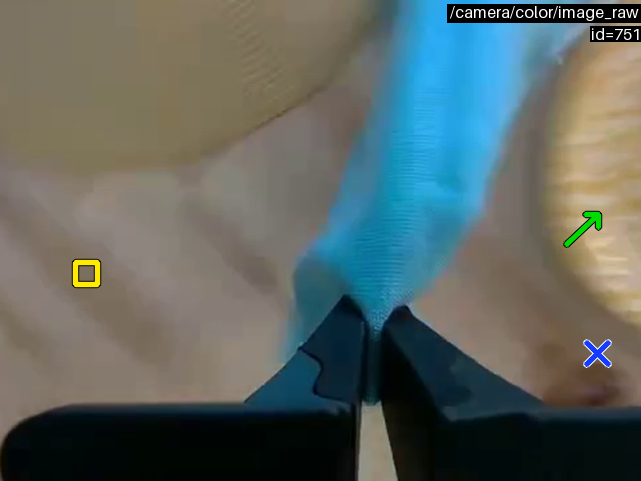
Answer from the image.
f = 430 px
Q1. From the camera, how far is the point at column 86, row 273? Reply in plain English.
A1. The distance between the lens and the point at column 86, row 273 is 25.7 cm.

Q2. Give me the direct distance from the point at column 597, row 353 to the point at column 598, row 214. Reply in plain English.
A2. The point at column 597, row 353 and the point at column 598, row 214 are 8.7 cm apart.

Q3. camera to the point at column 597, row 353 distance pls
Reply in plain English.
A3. The picture puts the point at column 597, row 353 at a depth of 26.2 cm.

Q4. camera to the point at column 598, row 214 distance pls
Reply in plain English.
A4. Along the camera's viewing axis, the point at column 598, row 214 is 24.4 cm out.

